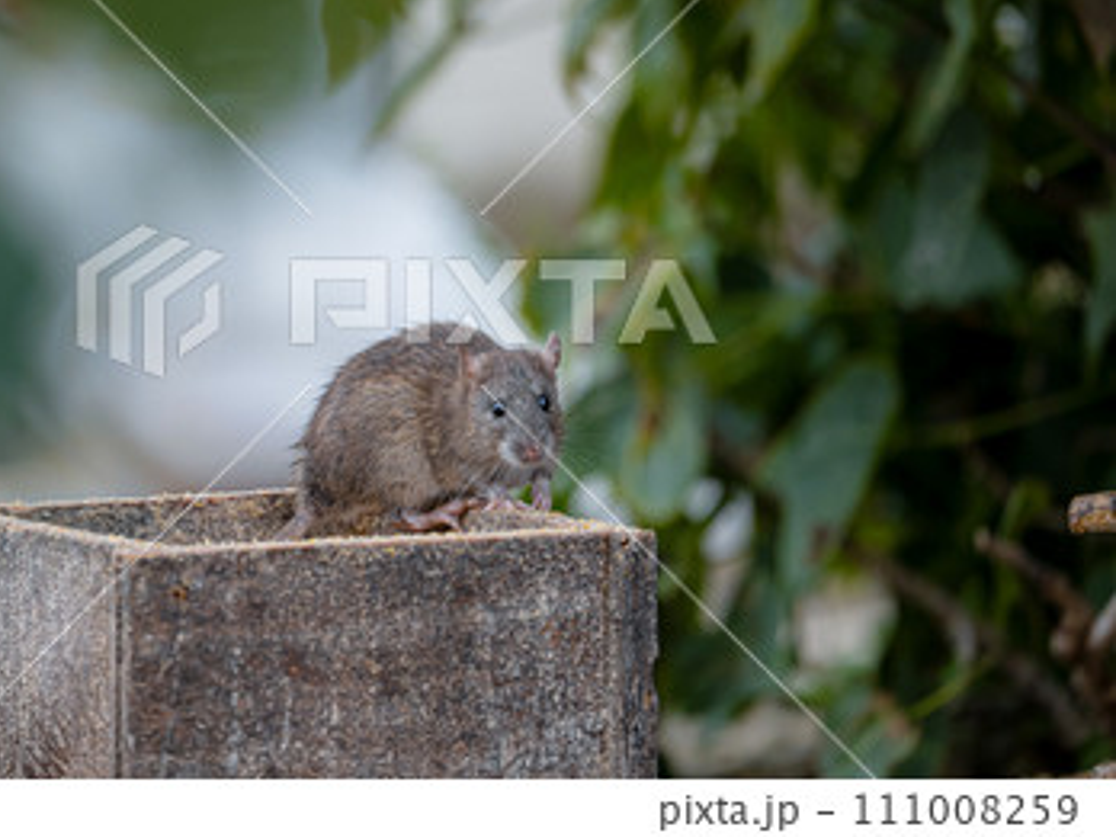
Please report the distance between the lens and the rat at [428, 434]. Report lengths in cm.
172.9
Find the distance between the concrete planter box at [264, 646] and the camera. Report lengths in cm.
143.0
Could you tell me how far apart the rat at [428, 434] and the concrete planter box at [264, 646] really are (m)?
0.322
